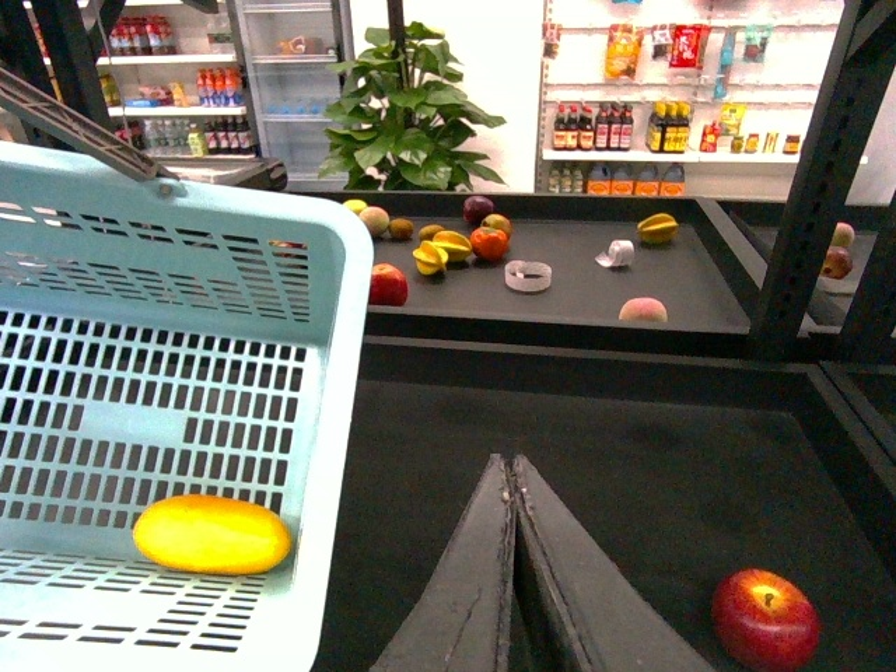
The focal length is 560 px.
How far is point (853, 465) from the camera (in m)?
0.631
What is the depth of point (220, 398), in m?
0.489
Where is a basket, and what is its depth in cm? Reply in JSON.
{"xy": [170, 280], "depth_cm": 42.7}
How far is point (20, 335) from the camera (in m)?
0.485
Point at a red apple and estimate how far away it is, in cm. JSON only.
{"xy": [766, 619], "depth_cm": 45.5}
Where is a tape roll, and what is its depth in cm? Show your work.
Position in the image: (528, 275)
Edges: (504, 277), (550, 277)
Span in the image = 550 - 504 = 46 px
Physical span ~ 9.3 cm
Depth = focal length * physical span / span in the image = 560 * 9.3 / 46 = 113.2 cm
